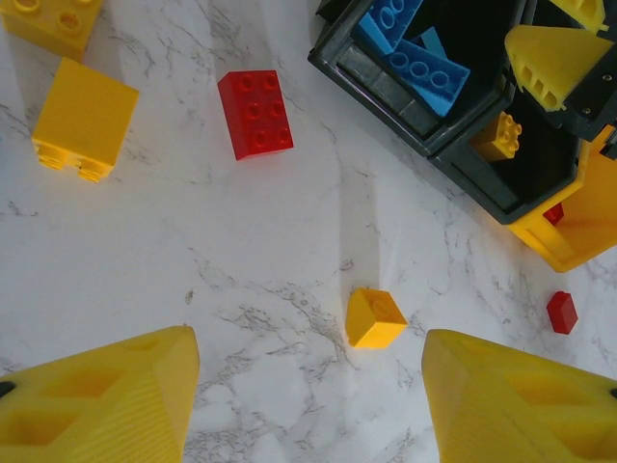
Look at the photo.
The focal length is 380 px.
[request] Suppose the yellow bin at column 578, row 231 moved straight down the image without any sideways drift. Would it end up in the left half of the frame?
[reply] no
[request] Which half, bottom or top, does the yellow bin at column 578, row 231 occupy after the frame is given a three-quarter turn clockwise?
[reply] top
